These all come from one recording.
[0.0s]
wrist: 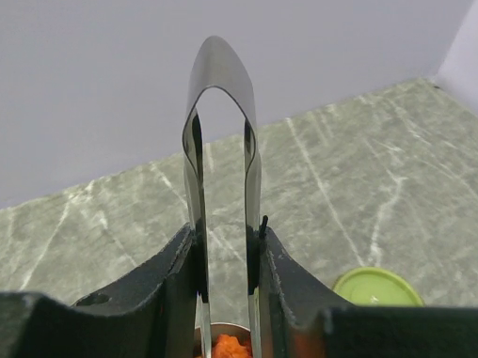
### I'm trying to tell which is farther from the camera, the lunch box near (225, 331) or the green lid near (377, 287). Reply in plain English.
I think the green lid.

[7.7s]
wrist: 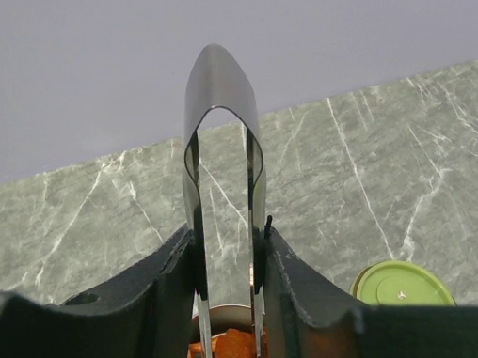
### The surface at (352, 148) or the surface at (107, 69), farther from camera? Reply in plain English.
That would be the surface at (352, 148).

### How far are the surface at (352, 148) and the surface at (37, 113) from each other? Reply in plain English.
Approximately 41.3cm.

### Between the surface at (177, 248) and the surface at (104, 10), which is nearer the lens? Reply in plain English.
The surface at (177, 248) is closer to the camera.

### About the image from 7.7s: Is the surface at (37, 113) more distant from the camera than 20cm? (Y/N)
Y.

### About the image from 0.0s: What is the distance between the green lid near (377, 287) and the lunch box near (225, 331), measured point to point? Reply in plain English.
My estimate is 19.2cm.

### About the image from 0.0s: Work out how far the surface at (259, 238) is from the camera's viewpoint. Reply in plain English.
Roughly 12.6cm.

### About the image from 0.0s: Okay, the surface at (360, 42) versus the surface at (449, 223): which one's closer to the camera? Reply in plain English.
the surface at (449, 223)

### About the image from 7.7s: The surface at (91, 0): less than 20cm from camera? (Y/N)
N.

